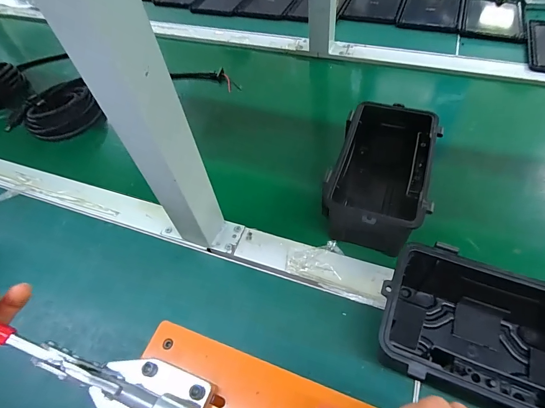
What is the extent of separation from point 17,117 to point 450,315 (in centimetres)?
67.4

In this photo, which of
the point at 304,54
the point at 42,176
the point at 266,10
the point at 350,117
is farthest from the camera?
the point at 266,10

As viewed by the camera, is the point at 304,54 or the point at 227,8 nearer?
the point at 304,54

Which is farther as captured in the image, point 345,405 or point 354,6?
point 354,6

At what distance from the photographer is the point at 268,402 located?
0.238 metres

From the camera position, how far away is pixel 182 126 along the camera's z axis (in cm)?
28.2

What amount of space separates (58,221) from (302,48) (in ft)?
1.658

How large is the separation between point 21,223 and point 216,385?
372 millimetres

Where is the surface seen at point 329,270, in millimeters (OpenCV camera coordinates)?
(65, 74, 370)

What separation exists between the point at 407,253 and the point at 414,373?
0.093 meters

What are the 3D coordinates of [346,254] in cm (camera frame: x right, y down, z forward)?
(8.7, 5.9, 38.8)

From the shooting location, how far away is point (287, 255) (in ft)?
1.240

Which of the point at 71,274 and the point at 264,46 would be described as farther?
the point at 264,46

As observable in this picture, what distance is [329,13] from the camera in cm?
55.6

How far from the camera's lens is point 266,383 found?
244 mm

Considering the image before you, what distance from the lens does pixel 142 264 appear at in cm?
40.5

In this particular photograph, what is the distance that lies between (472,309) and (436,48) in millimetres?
498

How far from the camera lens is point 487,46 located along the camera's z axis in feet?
1.888

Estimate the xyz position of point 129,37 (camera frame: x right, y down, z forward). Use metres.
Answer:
(-0.088, -0.103, 0.205)

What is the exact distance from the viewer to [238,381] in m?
0.250

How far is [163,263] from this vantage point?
0.402m

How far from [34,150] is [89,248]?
29.3 cm

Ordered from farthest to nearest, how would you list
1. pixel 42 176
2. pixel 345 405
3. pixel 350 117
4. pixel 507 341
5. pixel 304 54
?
pixel 304 54
pixel 42 176
pixel 350 117
pixel 507 341
pixel 345 405
